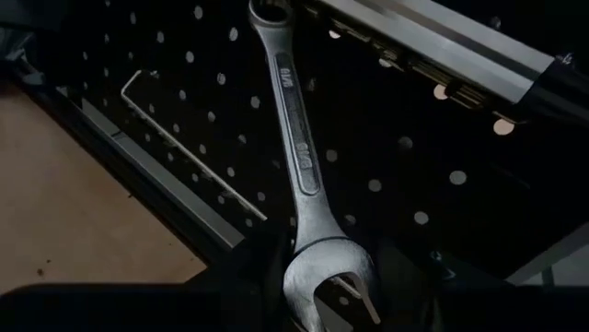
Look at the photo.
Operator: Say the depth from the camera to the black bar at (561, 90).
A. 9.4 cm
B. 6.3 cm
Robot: A
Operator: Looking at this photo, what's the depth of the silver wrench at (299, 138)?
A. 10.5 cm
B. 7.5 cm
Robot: A
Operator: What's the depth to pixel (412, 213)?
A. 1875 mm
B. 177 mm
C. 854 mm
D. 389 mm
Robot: B
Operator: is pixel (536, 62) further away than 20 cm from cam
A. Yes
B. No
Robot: B
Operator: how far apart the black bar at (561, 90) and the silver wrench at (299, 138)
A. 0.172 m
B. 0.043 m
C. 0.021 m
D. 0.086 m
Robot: D
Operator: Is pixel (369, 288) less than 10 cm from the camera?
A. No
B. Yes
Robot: B
